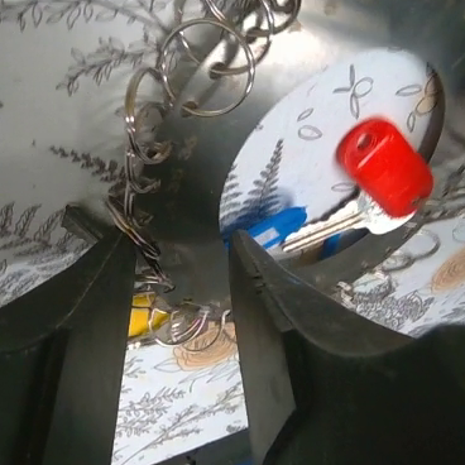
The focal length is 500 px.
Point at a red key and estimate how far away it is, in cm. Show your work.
Position in the image: (375, 154)
Endpoints: (361, 189), (410, 146)
Apparent span = sqrt((410 - 361)^2 + (189 - 146)^2) = 65 px
Physical span: about 2.1 cm
Distance from the camera = focal length * physical span / apparent span = 500 * 2.1 / 65 = 16.2 cm
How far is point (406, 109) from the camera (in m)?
0.165
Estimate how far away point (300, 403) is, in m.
0.060
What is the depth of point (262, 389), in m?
0.089
